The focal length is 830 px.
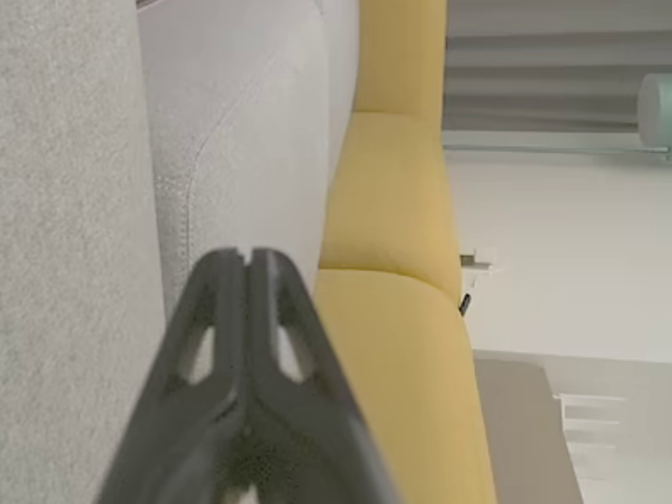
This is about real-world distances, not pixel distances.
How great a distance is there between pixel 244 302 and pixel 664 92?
11.071 ft

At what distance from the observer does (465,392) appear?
1478 millimetres

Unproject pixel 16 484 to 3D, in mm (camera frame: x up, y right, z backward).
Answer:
(-66, -91, -229)

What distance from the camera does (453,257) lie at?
1.97 meters

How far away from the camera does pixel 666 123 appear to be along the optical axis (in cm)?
321.2

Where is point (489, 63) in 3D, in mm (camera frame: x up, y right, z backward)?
(818, 654, -3662)

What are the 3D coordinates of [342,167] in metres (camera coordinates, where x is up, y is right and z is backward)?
(0.234, 0.014, -2.303)

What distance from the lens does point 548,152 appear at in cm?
353.8

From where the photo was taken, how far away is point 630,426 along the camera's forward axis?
212.6cm

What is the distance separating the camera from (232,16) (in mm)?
1152

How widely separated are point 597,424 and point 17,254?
207.7 centimetres

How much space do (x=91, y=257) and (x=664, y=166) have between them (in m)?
3.42

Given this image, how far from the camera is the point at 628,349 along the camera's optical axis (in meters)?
2.12

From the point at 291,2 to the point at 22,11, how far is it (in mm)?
1236

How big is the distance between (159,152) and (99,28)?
363 millimetres

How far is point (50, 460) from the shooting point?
251mm

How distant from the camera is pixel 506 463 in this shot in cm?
172.3
